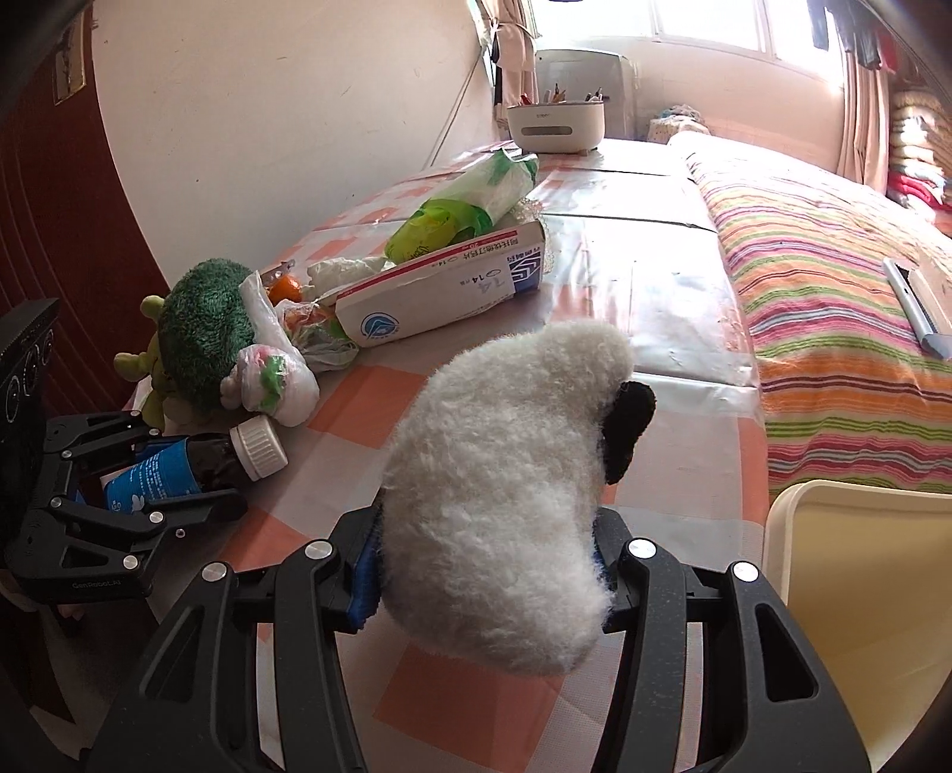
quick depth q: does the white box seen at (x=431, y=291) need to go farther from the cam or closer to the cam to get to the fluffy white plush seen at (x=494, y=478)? closer
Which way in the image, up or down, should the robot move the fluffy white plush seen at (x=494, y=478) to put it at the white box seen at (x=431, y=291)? up
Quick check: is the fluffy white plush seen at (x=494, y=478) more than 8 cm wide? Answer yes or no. no
